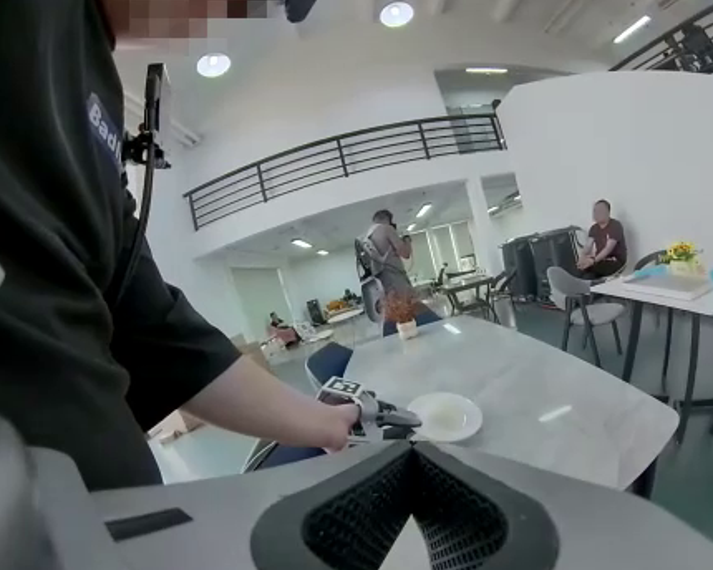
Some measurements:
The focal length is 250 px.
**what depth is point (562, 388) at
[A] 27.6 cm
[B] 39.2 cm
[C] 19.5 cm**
B

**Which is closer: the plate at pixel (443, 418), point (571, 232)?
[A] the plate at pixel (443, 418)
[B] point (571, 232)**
A

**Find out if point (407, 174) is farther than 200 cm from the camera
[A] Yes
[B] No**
A

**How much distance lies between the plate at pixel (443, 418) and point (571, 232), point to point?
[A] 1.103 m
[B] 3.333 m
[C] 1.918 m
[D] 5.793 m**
B

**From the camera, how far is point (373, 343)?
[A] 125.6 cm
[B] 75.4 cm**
A

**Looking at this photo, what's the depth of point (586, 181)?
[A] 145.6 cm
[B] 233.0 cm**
B

